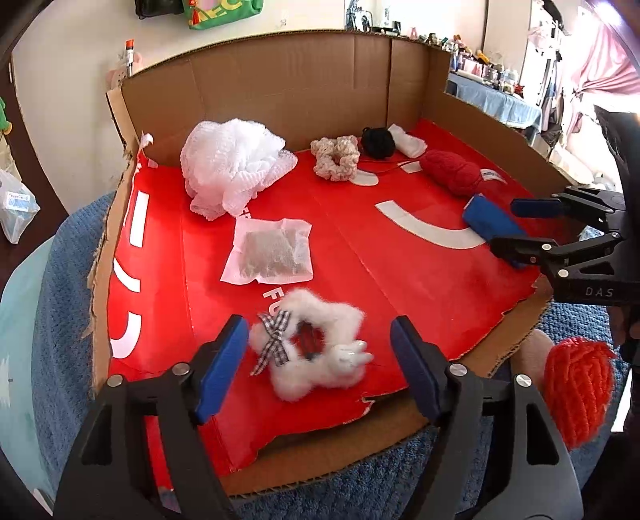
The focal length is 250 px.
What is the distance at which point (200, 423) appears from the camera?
5.8 centimetres

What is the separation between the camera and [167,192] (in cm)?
18.2

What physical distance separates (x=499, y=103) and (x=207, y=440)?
1442 mm

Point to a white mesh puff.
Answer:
(231,167)

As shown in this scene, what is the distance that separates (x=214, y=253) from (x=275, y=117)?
153mm

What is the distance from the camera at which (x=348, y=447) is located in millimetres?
73

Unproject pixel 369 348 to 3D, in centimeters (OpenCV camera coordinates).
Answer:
(2.8, 5.1, 12.7)

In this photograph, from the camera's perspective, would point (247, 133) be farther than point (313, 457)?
Yes

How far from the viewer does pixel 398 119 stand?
28.1cm

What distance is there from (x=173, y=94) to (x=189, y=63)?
32mm

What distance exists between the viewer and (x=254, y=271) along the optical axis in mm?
152

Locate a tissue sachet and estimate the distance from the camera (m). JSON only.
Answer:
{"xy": [271, 252], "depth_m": 0.163}

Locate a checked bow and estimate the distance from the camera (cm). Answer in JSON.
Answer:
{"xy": [316, 349], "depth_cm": 11.8}

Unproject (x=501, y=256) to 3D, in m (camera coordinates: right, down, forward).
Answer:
(0.137, 0.001, 0.148)

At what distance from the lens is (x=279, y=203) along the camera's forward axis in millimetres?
205

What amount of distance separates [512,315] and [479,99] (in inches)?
43.18

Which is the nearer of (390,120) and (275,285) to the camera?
(275,285)

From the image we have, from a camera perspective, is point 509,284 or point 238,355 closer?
point 238,355

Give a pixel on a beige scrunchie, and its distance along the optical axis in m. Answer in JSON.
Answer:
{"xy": [335, 159], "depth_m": 0.219}

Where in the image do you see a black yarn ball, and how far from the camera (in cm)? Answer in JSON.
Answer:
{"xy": [378, 142], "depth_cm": 24.2}

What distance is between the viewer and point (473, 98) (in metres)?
0.718

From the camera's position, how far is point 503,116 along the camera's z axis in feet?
2.854
